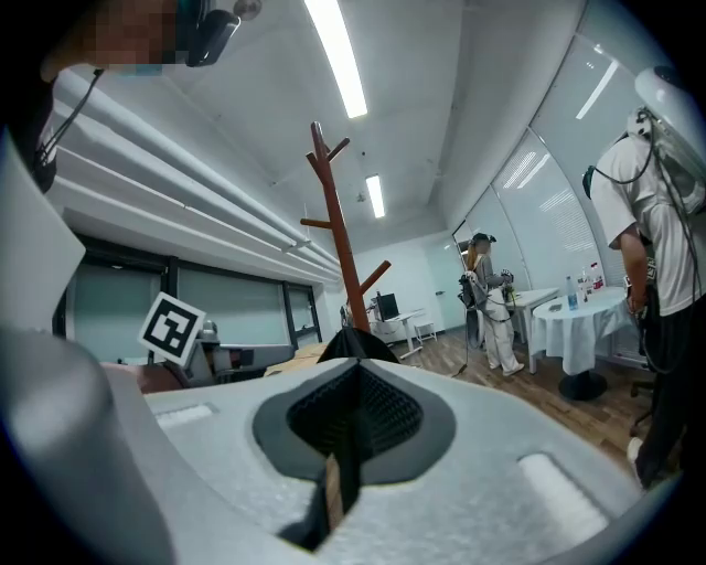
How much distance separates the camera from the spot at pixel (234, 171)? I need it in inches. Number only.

62.3

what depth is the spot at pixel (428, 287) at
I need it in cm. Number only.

404.6

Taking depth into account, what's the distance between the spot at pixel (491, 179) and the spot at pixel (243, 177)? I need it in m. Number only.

3.539

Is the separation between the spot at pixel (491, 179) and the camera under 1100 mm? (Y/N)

N

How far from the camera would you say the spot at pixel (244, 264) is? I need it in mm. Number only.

1690

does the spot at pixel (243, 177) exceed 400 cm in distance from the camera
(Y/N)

N

